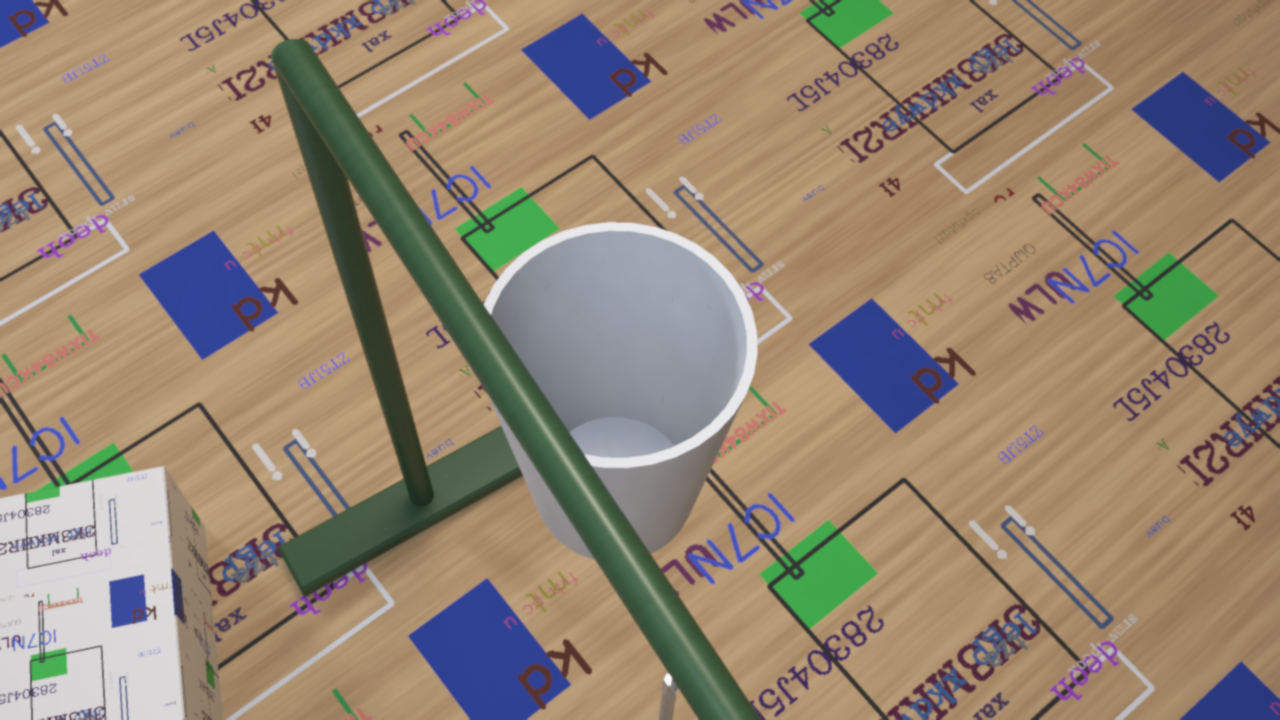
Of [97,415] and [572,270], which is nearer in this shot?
[572,270]

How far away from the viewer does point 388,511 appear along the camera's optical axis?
2.512ft

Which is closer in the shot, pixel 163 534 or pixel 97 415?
pixel 163 534

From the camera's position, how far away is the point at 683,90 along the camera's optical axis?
3.033ft

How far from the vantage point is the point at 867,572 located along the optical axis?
0.767m

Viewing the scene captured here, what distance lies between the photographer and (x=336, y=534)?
0.759 metres

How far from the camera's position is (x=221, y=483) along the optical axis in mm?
785

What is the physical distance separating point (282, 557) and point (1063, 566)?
0.424 meters

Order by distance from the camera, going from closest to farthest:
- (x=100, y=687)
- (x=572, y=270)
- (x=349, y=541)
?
(x=572, y=270) < (x=100, y=687) < (x=349, y=541)

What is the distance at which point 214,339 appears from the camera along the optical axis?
0.828m

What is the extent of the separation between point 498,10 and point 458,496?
36.1 centimetres

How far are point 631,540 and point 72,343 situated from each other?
1.853ft

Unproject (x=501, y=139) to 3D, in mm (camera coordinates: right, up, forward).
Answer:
(-89, 141, 902)

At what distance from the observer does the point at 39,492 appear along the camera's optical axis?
0.692 m

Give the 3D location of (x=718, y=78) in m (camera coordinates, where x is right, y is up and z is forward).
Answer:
(0.052, 0.186, 0.930)

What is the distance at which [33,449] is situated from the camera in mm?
792

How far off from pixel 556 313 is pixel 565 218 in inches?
16.55

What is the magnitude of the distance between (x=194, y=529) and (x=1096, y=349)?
524 millimetres

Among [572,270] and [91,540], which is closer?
[572,270]

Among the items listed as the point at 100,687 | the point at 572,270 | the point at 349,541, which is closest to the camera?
the point at 572,270

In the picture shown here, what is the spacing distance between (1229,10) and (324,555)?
70.3 cm

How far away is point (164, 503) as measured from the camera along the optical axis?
0.691 meters

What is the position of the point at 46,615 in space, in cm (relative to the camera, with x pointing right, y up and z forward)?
(-27.9, -12.0, 66.3)
